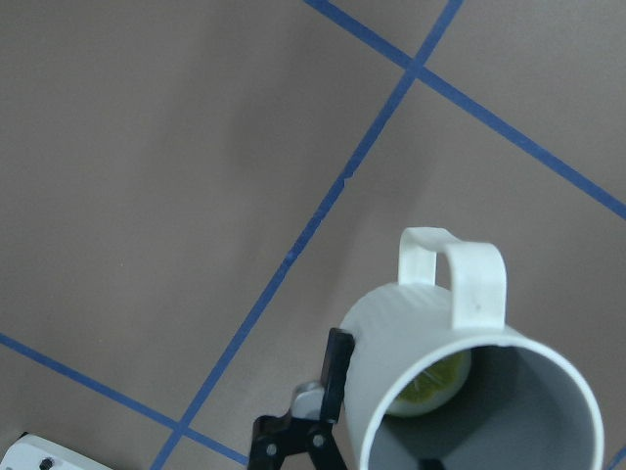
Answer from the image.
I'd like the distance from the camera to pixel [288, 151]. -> 14.8 inches
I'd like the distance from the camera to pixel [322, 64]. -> 14.1 inches
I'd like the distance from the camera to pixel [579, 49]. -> 14.0 inches
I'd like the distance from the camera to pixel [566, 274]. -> 15.9 inches
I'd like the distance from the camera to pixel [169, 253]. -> 15.7 inches
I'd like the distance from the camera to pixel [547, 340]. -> 16.6 inches
